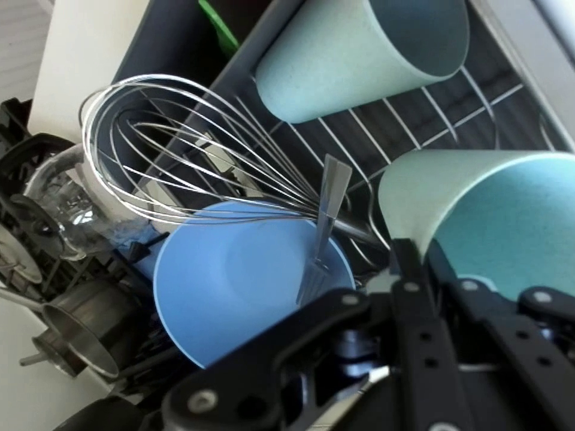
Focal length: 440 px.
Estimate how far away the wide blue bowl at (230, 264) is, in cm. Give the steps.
Actual size ≈ 12.8 cm
Opposite edges: (154, 293), (297, 292)
Size in pixels = √((297 − 154)² + (293 − 292)²) = 143 px
Depth = focal length × actual size / size in pixels = 440 × 12.8 / 143 = 39.4 cm
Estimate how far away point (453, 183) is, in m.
0.157
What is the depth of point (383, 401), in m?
0.087
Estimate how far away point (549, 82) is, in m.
0.216
